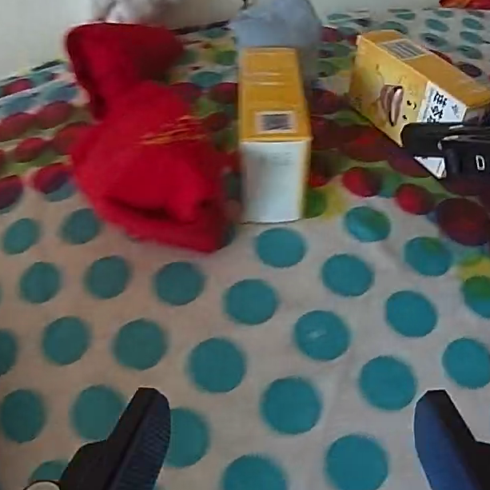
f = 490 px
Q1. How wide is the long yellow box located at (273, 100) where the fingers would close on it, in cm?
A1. 3.1 centimetres

